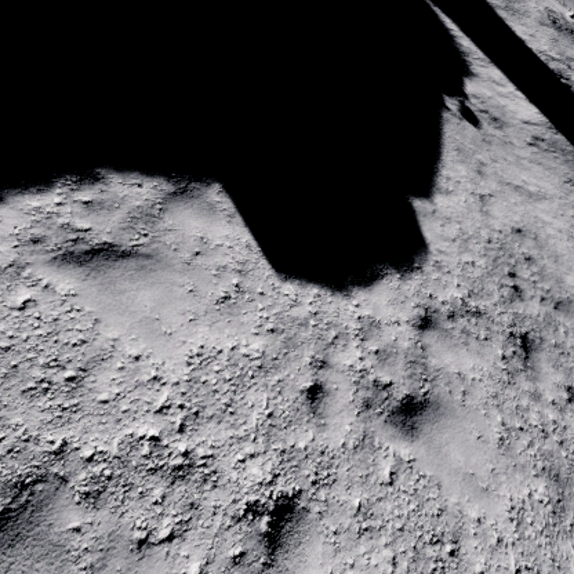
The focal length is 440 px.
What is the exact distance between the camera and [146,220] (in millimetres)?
5254

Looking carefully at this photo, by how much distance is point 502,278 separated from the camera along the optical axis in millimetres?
9156

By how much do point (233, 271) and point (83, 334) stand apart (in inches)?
80.2

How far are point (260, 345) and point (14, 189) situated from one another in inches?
128

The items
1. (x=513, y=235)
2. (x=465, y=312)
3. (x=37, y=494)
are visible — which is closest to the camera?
(x=37, y=494)

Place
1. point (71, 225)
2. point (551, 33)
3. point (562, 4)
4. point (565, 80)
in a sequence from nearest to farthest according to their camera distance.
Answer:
point (71, 225)
point (565, 80)
point (551, 33)
point (562, 4)

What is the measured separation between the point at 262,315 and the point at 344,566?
2.48m

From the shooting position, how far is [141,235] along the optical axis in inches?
200

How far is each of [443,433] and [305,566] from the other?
2571mm

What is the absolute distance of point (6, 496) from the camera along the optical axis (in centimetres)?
320

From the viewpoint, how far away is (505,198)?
11.7 meters

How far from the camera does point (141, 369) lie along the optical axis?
13.9ft

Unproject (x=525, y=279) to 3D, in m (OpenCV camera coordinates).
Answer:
(4.73, -0.24, 9.60)

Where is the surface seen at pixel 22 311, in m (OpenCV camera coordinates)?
(-2.45, 0.22, 3.89)

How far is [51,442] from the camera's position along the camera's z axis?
3.52 meters

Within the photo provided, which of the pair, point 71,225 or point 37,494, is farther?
point 71,225

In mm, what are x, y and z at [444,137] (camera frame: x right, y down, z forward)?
(4235, -4142, 12136)

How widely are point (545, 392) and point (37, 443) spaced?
7.29 meters

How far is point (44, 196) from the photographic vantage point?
464 cm

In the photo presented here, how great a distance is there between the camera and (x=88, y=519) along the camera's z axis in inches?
135

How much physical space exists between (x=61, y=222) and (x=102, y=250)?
0.55 metres

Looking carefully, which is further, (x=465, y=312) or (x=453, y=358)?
(x=465, y=312)

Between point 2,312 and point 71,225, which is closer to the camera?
point 2,312
